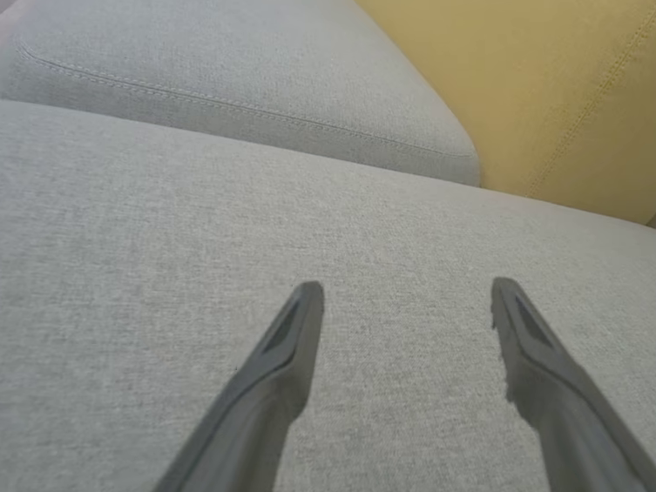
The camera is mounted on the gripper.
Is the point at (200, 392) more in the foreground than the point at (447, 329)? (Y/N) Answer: Y.
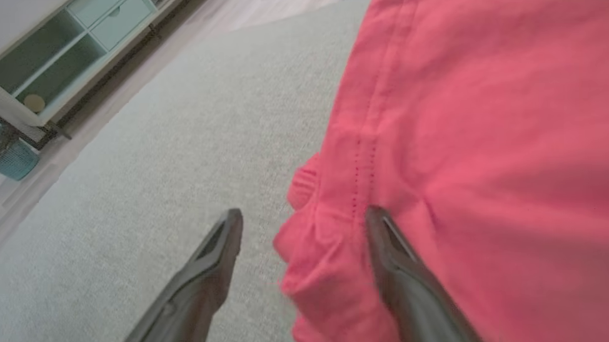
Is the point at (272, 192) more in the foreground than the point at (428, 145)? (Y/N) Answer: N.
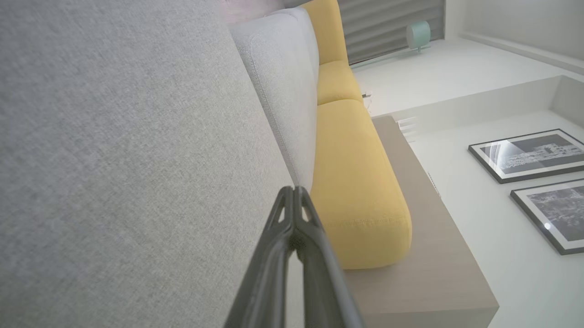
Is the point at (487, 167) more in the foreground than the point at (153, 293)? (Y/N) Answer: N.
